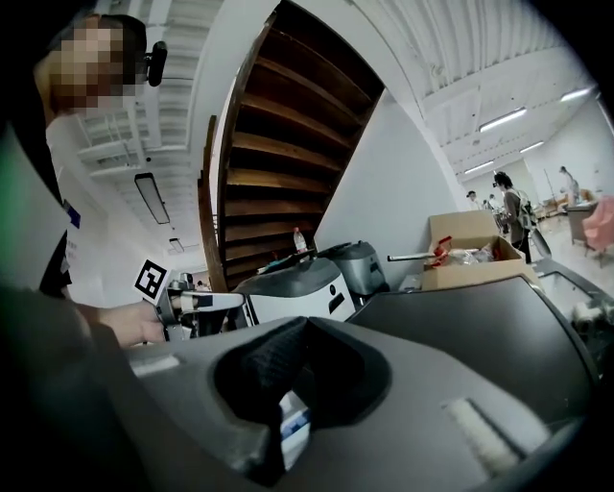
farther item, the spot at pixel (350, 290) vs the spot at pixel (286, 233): the spot at pixel (286, 233)
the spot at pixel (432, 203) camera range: 42.3 inches
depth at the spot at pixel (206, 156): 42.9 inches
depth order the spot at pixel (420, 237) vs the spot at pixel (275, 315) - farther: the spot at pixel (420, 237)
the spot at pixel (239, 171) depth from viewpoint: 40.8 inches
